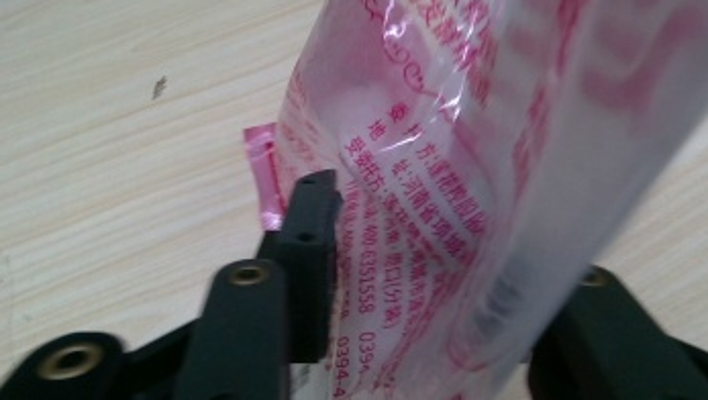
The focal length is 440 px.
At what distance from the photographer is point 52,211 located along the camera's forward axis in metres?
0.193

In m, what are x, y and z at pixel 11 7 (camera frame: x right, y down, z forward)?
(-0.219, -0.123, 0.288)

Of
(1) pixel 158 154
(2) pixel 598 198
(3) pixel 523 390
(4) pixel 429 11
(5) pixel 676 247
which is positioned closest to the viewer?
(2) pixel 598 198

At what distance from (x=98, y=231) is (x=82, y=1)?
183mm

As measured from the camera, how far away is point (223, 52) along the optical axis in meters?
0.240

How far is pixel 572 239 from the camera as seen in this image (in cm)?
6.0

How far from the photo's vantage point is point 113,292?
0.168 meters

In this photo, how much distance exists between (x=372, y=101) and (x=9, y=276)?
0.555 ft

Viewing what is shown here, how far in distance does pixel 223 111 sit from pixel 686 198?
0.654 ft

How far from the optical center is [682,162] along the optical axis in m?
0.172

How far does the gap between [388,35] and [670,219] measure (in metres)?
0.132

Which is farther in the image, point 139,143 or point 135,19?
point 135,19

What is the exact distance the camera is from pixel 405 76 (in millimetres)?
96

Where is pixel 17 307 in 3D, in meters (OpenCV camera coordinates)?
(-0.129, 0.041, 0.169)

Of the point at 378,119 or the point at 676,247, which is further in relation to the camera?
the point at 676,247

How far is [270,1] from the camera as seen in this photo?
26.1 centimetres

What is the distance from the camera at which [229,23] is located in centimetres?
25.3

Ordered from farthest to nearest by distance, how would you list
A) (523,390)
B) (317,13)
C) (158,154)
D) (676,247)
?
(317,13) > (158,154) > (676,247) > (523,390)

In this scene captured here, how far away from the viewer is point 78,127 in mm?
220

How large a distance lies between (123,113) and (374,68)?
0.557ft

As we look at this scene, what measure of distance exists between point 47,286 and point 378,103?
155 mm

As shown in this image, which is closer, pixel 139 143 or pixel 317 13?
pixel 139 143

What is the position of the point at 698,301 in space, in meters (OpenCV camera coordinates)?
(0.114, 0.033, 0.142)
